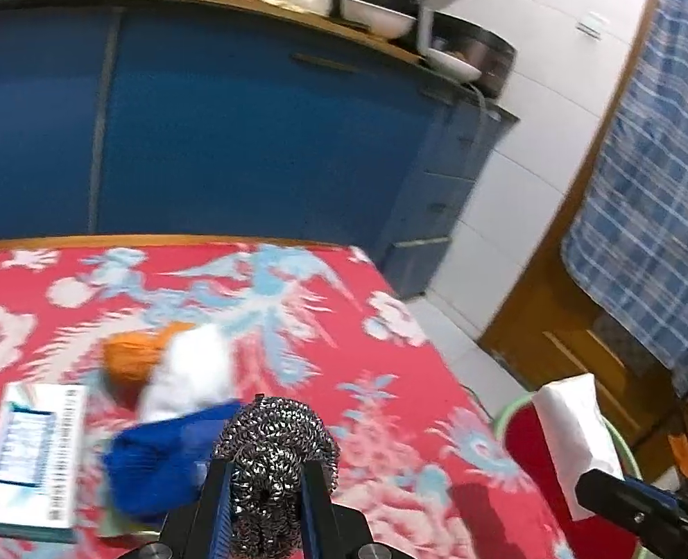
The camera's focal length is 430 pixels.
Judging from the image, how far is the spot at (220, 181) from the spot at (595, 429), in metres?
0.657 metres

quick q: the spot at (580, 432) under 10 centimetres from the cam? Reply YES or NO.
NO

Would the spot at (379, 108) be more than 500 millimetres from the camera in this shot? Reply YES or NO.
YES

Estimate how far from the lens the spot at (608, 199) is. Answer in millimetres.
1132 millimetres

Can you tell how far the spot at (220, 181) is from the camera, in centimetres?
69.5 centimetres

